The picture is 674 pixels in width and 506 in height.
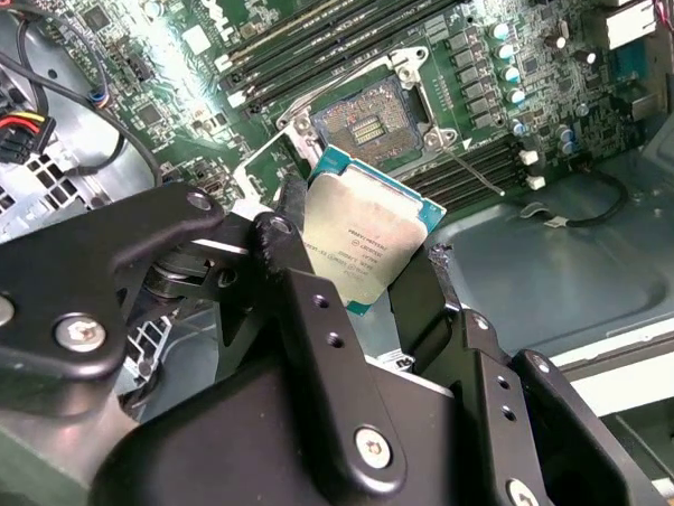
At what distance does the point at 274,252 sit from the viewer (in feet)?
0.33

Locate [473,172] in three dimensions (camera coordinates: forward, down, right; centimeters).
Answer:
(30.6, -5.5, 9.3)

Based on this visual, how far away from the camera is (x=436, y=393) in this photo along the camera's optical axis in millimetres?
91

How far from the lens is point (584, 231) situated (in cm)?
26.7

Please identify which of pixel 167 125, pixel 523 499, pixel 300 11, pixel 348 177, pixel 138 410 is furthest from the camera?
pixel 138 410

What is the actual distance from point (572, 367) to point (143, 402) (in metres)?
0.28

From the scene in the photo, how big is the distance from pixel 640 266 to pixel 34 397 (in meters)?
0.26

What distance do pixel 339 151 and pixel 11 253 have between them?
0.09m

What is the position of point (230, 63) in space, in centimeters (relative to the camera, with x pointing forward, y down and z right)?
(25.0, -10.8, -6.1)

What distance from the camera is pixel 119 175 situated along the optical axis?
1.051ft

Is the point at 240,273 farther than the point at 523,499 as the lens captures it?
Yes

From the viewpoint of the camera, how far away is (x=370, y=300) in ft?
0.53

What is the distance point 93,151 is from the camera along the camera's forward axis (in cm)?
30.8

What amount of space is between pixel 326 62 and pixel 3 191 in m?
0.21

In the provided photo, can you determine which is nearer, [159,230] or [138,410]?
[159,230]

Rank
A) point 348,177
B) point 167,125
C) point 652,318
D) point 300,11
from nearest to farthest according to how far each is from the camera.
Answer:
point 348,177 → point 652,318 → point 300,11 → point 167,125

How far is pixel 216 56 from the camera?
10.42 inches

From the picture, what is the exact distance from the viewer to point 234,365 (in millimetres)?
97

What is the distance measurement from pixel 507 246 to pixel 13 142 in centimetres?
28.2

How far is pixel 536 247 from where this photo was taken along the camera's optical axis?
276 millimetres

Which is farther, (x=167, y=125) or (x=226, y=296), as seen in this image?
(x=167, y=125)

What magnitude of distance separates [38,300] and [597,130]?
32.8 centimetres

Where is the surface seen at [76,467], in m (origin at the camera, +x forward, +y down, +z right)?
(0.054, 0.027, -0.033)
